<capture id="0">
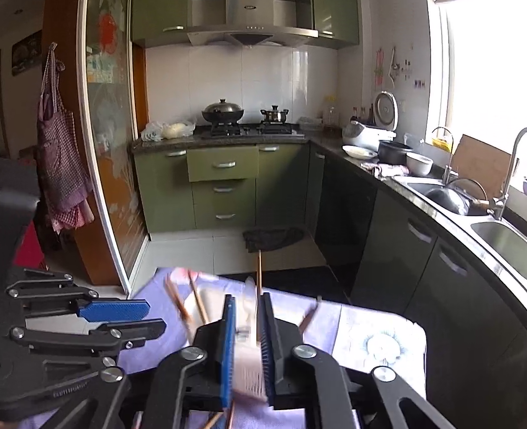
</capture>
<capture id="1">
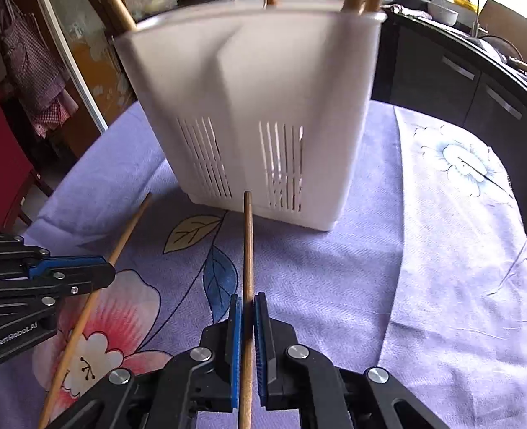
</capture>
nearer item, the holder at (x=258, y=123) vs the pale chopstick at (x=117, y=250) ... holder
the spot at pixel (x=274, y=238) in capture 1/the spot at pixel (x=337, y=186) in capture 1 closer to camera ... spot at pixel (x=337, y=186) in capture 1
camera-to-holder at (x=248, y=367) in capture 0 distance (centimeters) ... 25.2
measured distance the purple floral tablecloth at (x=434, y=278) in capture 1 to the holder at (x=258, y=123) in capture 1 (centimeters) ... 16.9
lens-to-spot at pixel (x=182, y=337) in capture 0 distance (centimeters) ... 40.0
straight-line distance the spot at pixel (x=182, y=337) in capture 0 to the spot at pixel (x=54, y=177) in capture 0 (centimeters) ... 113.7
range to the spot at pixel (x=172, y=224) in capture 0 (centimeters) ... 194.3
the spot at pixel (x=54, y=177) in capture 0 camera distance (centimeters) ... 96.7
